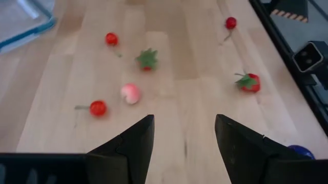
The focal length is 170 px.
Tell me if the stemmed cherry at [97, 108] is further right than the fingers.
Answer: nope
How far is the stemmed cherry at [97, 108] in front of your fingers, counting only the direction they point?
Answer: 5.0 in
